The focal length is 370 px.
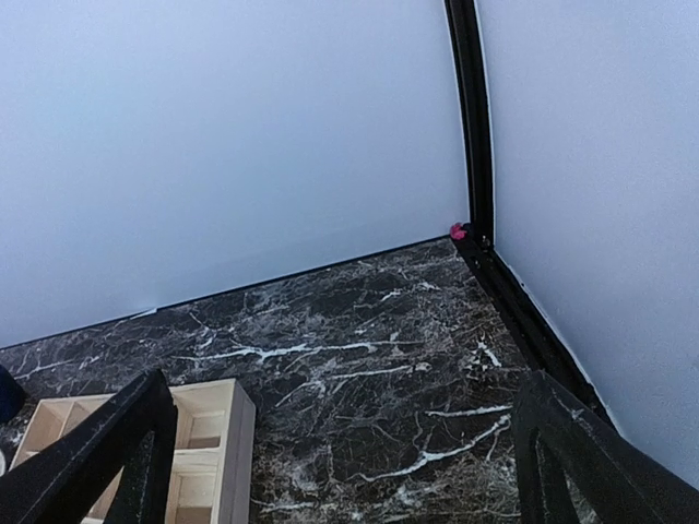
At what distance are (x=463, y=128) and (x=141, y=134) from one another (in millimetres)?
452

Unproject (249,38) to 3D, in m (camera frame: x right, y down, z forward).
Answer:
(-0.111, -0.280, 0.401)

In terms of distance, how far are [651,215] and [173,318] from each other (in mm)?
598

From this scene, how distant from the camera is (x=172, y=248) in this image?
1.792 ft

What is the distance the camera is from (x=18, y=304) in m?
0.56

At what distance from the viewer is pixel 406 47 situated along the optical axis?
43.0 cm

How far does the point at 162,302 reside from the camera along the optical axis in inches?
23.50

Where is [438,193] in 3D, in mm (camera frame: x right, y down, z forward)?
(153, -106, 553)

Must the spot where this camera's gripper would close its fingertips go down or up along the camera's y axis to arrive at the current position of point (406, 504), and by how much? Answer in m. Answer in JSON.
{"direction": "down", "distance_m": 0.166}

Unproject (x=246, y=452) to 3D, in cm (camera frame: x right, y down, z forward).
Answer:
(-8.7, 17.8, 31.5)

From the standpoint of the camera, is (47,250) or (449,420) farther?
(47,250)

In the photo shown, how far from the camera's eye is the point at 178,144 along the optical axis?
463mm

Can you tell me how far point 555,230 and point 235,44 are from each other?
44.1 centimetres

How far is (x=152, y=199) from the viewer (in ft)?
1.64

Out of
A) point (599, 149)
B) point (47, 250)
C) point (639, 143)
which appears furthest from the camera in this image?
point (47, 250)

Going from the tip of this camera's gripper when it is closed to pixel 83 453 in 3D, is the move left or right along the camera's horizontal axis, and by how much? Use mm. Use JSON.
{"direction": "left", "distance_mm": 43}

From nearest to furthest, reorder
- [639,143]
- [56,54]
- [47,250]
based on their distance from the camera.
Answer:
[639,143]
[56,54]
[47,250]

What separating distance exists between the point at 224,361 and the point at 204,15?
43.4 centimetres

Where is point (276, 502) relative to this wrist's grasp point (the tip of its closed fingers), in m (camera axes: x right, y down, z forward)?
(-0.055, 0.181, 0.200)

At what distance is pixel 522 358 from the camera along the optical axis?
342 millimetres

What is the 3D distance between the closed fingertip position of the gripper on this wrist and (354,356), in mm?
330

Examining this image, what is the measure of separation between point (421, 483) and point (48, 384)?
578 millimetres

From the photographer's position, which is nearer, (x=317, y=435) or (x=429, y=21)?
(x=317, y=435)

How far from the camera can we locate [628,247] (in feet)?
0.81

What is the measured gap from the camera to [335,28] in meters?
0.41

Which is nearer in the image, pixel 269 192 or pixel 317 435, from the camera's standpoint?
pixel 317 435

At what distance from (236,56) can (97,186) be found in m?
0.28
